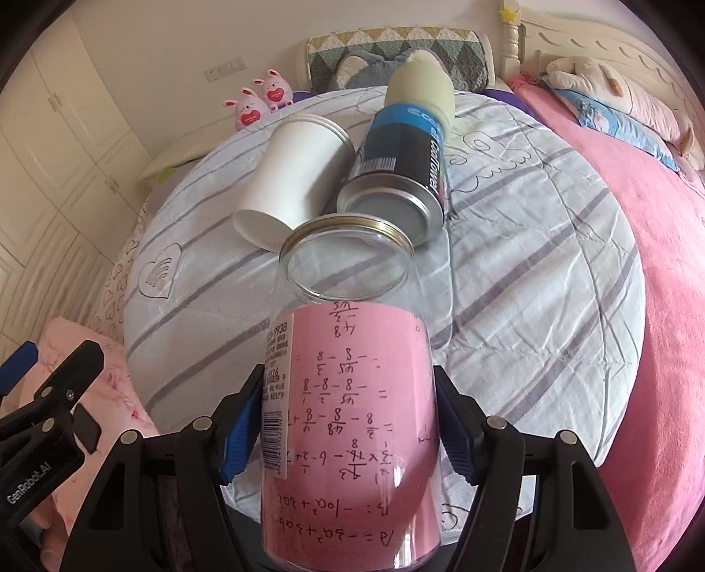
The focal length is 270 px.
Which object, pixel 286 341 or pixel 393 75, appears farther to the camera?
pixel 393 75

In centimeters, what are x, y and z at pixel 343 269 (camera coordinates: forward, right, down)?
(9.4, -0.1, -1.1)

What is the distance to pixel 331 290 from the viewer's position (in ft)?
0.299

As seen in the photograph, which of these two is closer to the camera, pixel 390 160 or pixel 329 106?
pixel 390 160

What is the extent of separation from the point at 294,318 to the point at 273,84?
0.955 m

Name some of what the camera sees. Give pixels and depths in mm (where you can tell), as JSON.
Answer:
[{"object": "clear glass jar", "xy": [348, 396]}, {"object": "white paper cup", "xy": [291, 185], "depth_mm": 159}, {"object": "pink blanket", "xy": [661, 308]}]

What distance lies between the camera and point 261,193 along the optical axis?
156 millimetres

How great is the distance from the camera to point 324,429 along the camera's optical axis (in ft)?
0.228

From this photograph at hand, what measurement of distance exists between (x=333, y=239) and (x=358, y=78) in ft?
2.980

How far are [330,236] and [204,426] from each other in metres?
0.081

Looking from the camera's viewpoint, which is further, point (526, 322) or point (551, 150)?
point (551, 150)

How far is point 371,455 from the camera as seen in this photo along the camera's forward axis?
0.066 m

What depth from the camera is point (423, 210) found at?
136mm

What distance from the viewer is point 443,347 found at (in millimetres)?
135

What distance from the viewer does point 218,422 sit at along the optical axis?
73 millimetres

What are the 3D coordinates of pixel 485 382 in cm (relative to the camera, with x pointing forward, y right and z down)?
(11.9, 6.9, 4.0)

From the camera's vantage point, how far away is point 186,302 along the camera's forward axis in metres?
0.187

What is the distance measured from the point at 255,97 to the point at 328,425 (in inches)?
33.12
